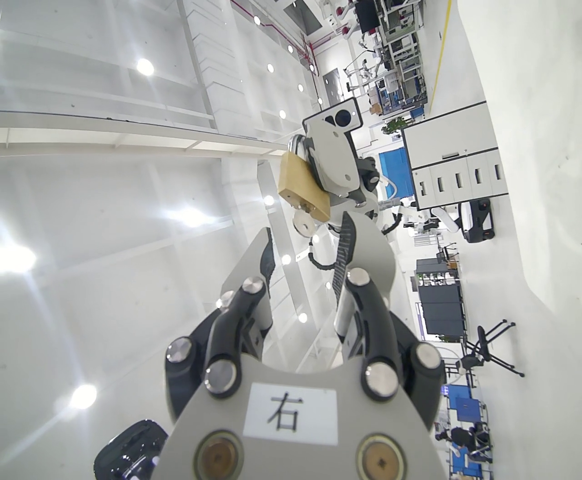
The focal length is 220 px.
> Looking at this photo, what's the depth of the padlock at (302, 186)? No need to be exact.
14 centimetres.
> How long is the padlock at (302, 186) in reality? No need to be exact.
5 centimetres.
